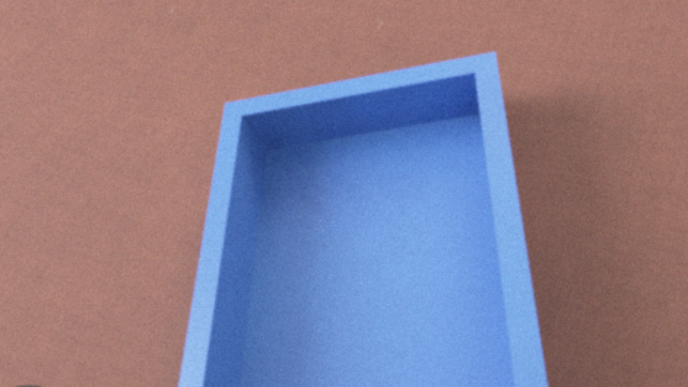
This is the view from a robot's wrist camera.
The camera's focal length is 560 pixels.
By my estimate, the spot at (142, 340) is 202 mm from the camera.
In this image, the depth of the tray at (364, 284) is roughly 184 mm.
With the spot at (621, 346) set to zero depth, the spot at (208, 44) sits at 128 mm.
Taking depth into account, the tray at (364, 284) and the spot at (409, 329) are 22 mm apart.
The front-to-back separation from the spot at (679, 237) back to the spot at (44, 158) is 109 mm.
In the real scene, the spot at (142, 340) and the spot at (208, 44) are separated by 146 mm, point to point.
The vector from the spot at (679, 237) to the spot at (621, 346) has a length of 39 mm.
